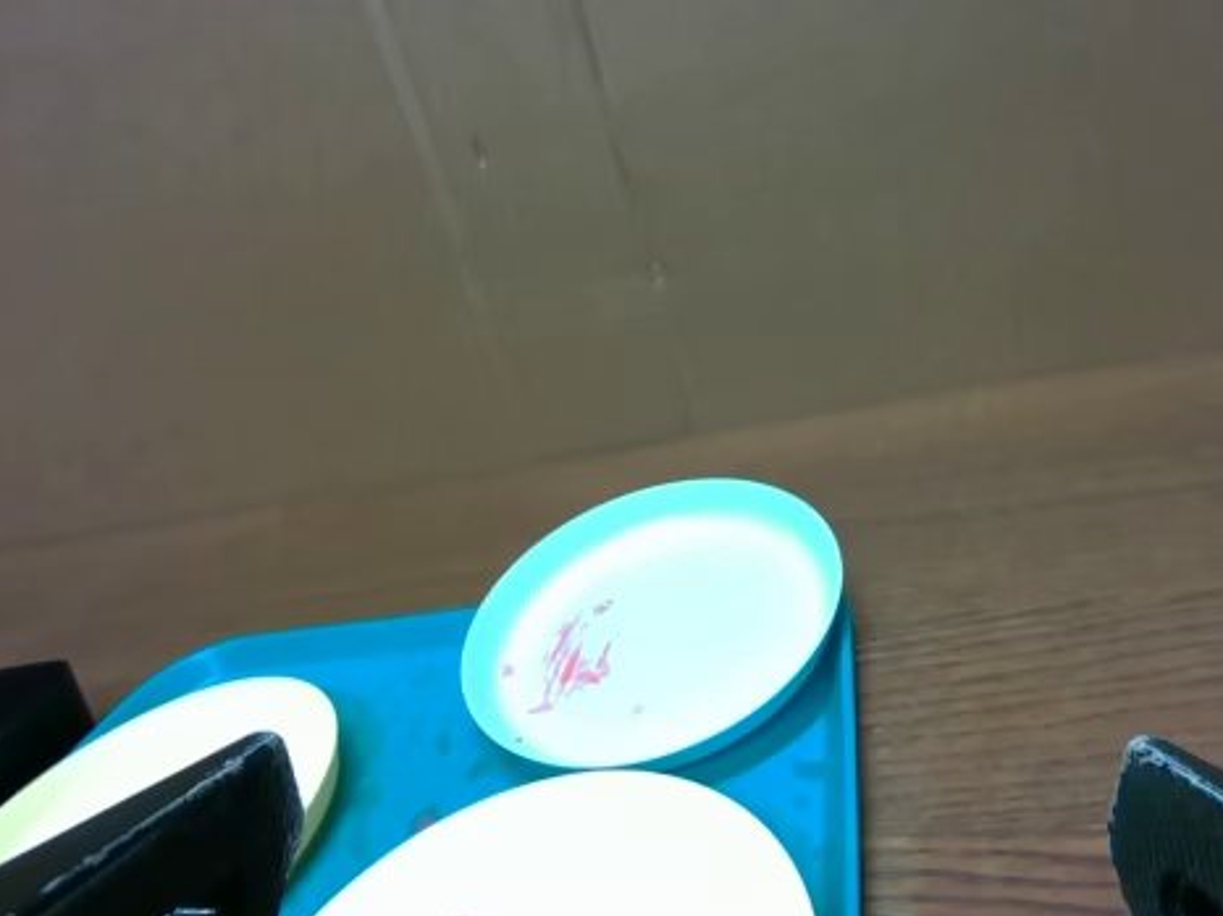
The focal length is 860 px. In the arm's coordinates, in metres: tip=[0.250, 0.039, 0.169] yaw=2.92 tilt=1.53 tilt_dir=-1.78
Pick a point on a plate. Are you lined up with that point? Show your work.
Plate: at (652, 620)
Where the gripper would land if lowered straight down: below the picture
Gap right in the picture ≈ -0.070 m
Gap up in the picture ≈ 0.269 m
Picture right, in the arm's axes = (cos(yaw), sin(yaw)) = (cos(2.92), sin(2.92)) = (-0.976, 0.220)
Picture up, in the arm's axes = (-sin(yaw), cos(yaw)) = (-0.220, -0.976)
Move = gap right * picture right + gap up * picture up = -0.070 * (-0.976, 0.220) + 0.269 * (-0.220, -0.976) = (0.009, -0.278) m
Goal = tip + move = (0.250, 0.039) + (0.009, -0.278) = (0.259, -0.239) m
Distance to move = sqrt(0.009^2 + (-0.278)^2) = 0.278 m
Lined up (within 0.02 m)? 0.278 >= 0.02, so no
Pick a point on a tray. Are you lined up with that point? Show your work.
Tray: at (426, 765)
Where the gripper would land if lowered straight down: below the picture
Gap right in the picture ≈ -0.176 m
Gap up in the picture ≈ 0.211 m
Picture right, in the arm's axes = (cos(yaw), sin(yaw)) = (cos(2.92), sin(2.92)) = (-0.976, 0.220)
Picture up, in the arm's axes = (-sin(yaw), cos(yaw)) = (-0.220, -0.976)
Move = gap right * picture right + gap up * picture up = -0.176 * (-0.976, 0.220) + 0.211 * (-0.220, -0.976) = (0.125, -0.245) m
Goal = tip + move = (0.250, 0.039) + (0.125, -0.245) = (0.375, -0.206) m
Distance to move = sqrt(0.125^2 + (-0.245)^2) = 0.275 m
Lined up (within 0.02 m)? 0.275 >= 0.02, so no
